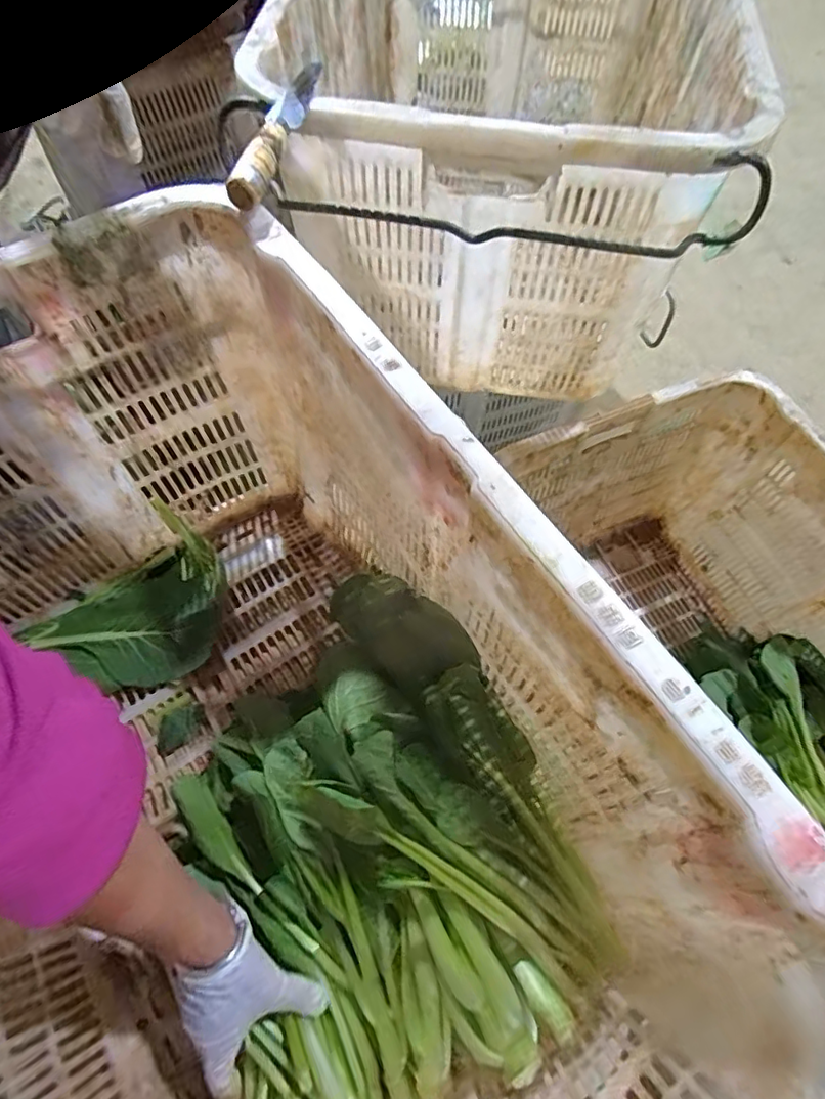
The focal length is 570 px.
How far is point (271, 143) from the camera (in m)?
0.449
